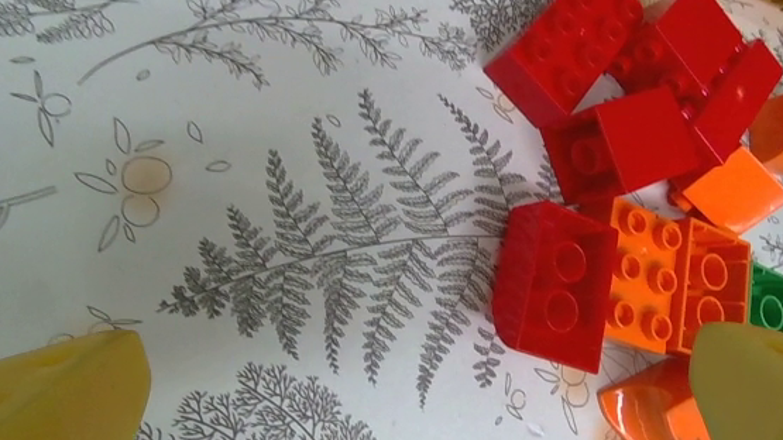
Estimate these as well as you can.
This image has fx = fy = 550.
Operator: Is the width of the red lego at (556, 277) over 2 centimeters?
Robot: Yes
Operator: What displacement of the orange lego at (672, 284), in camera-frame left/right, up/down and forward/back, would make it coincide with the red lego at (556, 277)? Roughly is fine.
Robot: Left 4 centimeters / up 1 centimeter / back 2 centimeters
